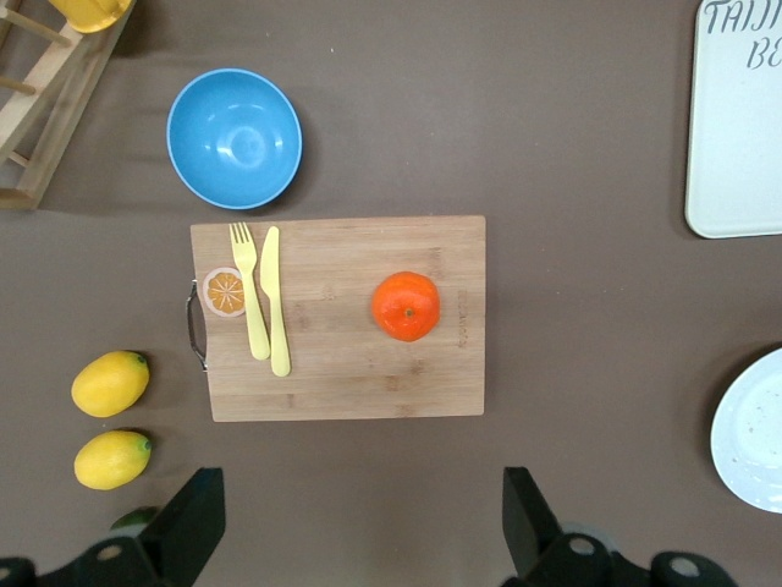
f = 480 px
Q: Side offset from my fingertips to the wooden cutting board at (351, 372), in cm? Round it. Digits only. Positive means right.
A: -4
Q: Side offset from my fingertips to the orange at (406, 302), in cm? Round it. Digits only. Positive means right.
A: +2
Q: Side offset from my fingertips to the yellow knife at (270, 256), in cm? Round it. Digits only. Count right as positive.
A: -13
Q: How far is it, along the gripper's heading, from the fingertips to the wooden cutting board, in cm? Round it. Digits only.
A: 39
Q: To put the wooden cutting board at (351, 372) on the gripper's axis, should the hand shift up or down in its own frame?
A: down
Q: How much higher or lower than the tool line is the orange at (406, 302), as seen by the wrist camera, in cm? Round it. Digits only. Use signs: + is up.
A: +3
